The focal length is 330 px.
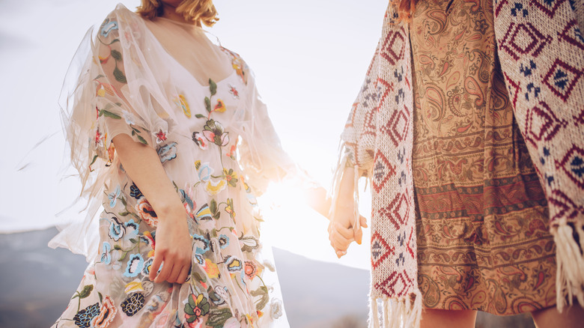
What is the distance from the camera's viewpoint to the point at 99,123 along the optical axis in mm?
858

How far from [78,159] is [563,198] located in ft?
3.66

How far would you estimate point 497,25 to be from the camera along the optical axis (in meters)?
0.74

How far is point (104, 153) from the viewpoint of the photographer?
0.87m

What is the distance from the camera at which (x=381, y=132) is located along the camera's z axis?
37.6 inches

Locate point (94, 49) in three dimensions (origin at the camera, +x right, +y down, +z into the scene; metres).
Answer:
(-0.55, -0.32, 0.91)

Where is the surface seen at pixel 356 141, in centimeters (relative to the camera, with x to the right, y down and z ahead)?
(20, -7, 103)

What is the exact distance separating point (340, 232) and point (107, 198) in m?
0.66

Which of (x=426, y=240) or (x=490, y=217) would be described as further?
(x=426, y=240)

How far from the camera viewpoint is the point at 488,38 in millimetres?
775

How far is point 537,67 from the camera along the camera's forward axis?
26.3 inches

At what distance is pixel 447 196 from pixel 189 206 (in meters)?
0.65

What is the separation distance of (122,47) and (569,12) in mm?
1067

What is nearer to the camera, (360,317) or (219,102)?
(219,102)

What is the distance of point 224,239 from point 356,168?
1.46 feet

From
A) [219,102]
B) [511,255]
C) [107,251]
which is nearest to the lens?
[511,255]

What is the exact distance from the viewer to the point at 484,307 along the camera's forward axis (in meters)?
0.71

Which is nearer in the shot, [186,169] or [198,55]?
[186,169]

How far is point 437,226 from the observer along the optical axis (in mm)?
795

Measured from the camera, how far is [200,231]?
868 millimetres

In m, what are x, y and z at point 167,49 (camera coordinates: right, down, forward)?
(-0.40, -0.37, 1.07)

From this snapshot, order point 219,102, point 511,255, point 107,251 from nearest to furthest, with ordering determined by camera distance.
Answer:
point 511,255 → point 107,251 → point 219,102

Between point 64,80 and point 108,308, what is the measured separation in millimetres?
661
